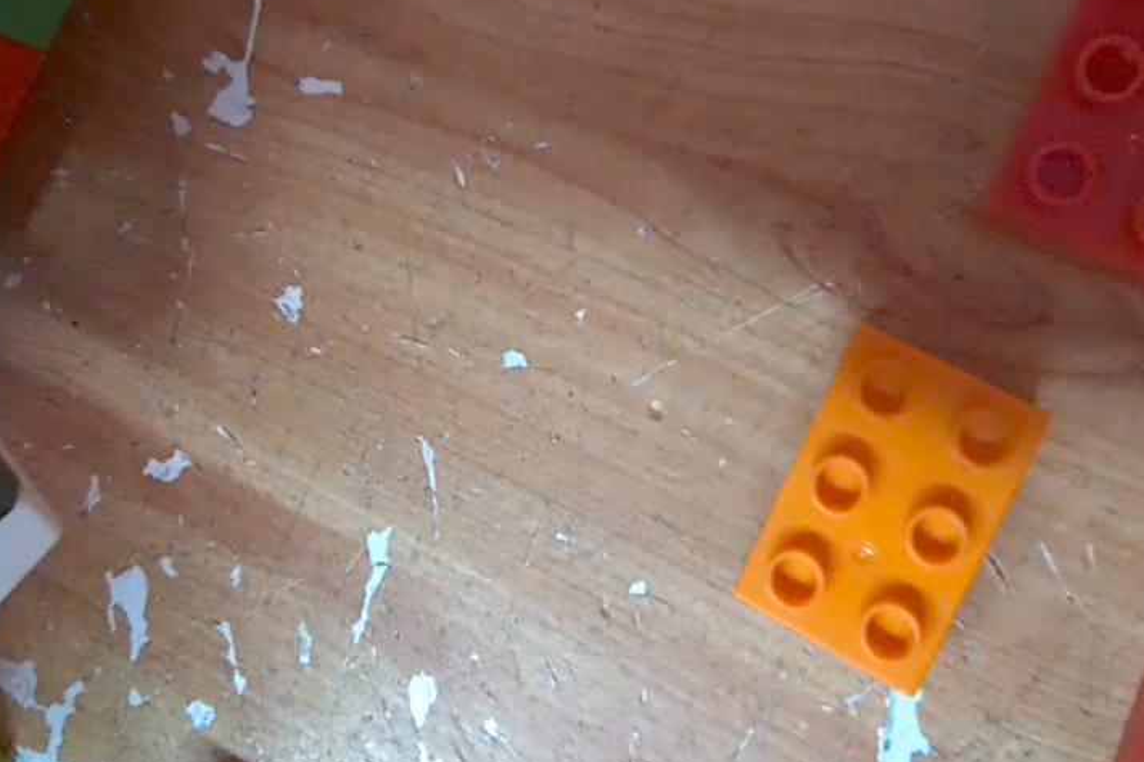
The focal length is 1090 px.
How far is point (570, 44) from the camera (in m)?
0.21
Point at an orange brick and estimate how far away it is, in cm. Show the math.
Location: (897, 497)
Endpoints: (821, 645), (957, 370)
Span in pixels = √((957 − 821)² + (645 − 370)²) = 307 px
Physical span ≈ 4.7 cm
Distance from the camera = focal length × physical span / span in pixels = 1090 × 4.7 / 307 = 16.7 cm
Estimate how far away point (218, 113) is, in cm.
23.8
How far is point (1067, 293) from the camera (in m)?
0.19
